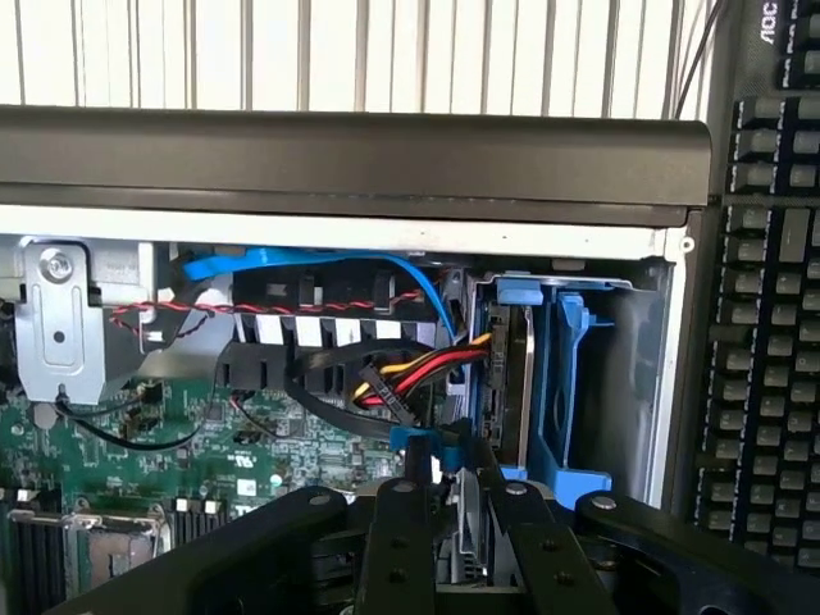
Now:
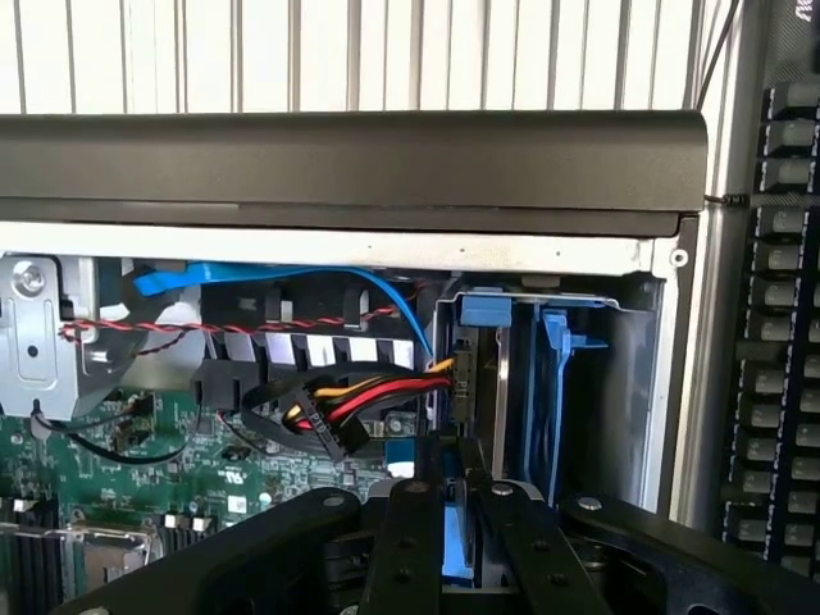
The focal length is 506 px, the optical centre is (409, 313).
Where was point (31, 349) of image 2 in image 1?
[57, 334]
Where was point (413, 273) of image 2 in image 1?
[445, 259]
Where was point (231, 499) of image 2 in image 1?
[240, 482]
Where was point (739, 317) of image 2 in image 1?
[712, 303]
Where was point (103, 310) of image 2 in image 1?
[158, 292]
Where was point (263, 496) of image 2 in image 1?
[273, 478]
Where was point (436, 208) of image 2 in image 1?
[482, 200]
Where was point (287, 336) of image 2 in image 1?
[316, 319]
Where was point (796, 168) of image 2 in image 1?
[761, 172]
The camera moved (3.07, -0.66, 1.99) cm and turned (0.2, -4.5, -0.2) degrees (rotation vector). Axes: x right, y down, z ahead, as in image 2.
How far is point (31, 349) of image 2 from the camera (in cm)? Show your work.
Match in image 1: (57, 334)
Lens distortion: small
Without the rotation = (57, 334) rotated by (-0.2, 4.5, 0.2) degrees = (113, 334)
Disparity in x = 113 - 31 = 82 px
Pixels from centre = 113 - 409 = -296 px
Depth = (focal length · move right - pixels from centre · move ahead) / disparity = (506 · 3.07 - (-296) · 1.99) / 82 = (1553.42 - (-589.04)) / 82 = 2142.46 / 82 = 26.1 cm
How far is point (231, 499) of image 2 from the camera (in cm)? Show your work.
Match in image 1: (240, 482)
Lens distortion: small
Without the rotation = (240, 482) rotated by (-0.2, 4.5, 0.2) degrees = (282, 480)
Disparity in x = 282 - 231 = 51 px
Pixels from centre = 282 - 409 = -127 px
Depth = (focal length · move right - pixels from centre · move ahead) / disparity = (506 · 3.07 - (-127) · 1.99) / 51 = (1553.42 - (-252.73)) / 51 = 1806.15 / 51 = 35.4 cm
